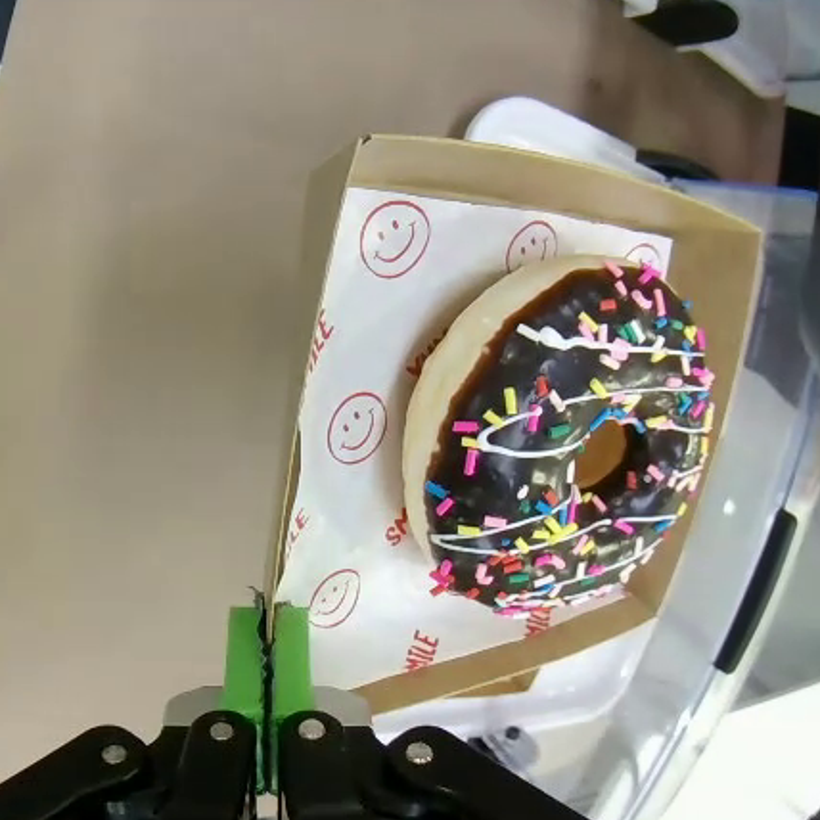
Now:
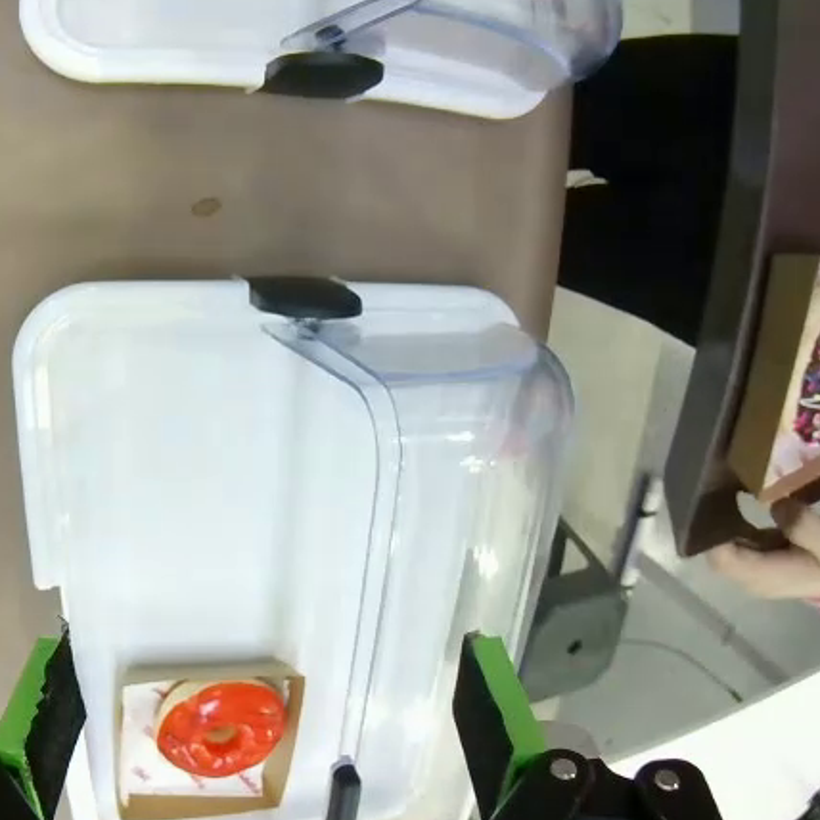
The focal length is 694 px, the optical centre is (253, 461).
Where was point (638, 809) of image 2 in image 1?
on the gripper
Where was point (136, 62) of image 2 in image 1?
out of view
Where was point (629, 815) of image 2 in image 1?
on the gripper
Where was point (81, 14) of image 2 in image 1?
out of view
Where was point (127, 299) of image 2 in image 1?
[562, 124]
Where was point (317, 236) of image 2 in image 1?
[653, 137]
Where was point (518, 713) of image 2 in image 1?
on the gripper
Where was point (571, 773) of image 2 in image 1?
on the gripper
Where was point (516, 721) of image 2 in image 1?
on the gripper
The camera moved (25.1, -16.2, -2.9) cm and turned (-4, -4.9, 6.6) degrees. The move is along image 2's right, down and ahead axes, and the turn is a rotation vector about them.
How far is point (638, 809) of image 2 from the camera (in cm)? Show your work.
Match in image 1: it moves with the camera, so can't triangulate
Estimated depth ≈ 8.0 cm
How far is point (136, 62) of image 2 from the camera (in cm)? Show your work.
Match in image 1: out of view, so can't triangulate
Estimated depth ≈ 30.4 cm
